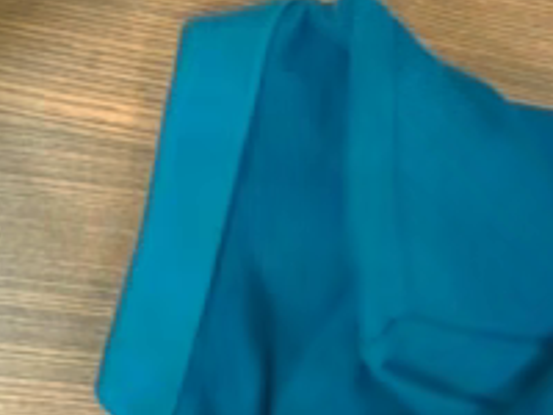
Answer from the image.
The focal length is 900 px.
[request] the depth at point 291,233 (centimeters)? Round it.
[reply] About 35 centimeters.
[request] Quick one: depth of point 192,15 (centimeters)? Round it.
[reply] About 35 centimeters.
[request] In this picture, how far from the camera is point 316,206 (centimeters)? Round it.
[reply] About 35 centimeters.
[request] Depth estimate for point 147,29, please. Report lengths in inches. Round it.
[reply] About 14 inches.
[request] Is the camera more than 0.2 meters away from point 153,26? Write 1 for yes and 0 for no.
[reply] 1
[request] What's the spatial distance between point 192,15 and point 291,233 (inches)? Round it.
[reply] About 4 inches.
